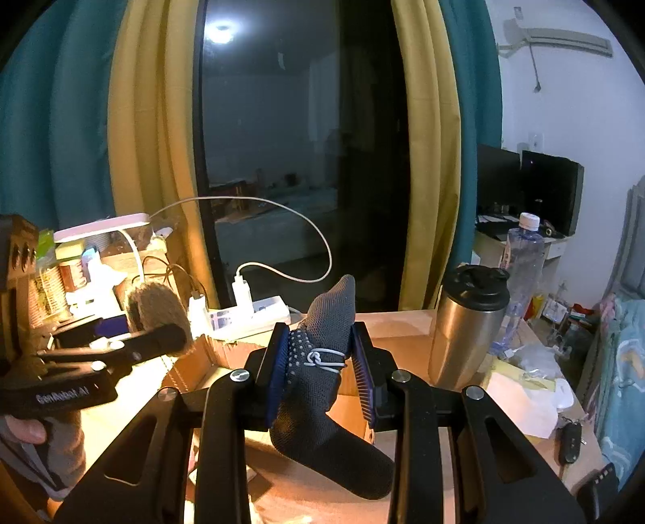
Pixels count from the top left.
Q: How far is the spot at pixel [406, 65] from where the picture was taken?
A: 0.588 metres
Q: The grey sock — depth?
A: 0.107 metres
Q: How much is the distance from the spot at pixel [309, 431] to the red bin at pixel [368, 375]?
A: No red bin in view, so I can't say.
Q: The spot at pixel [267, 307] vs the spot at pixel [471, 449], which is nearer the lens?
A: the spot at pixel [471, 449]
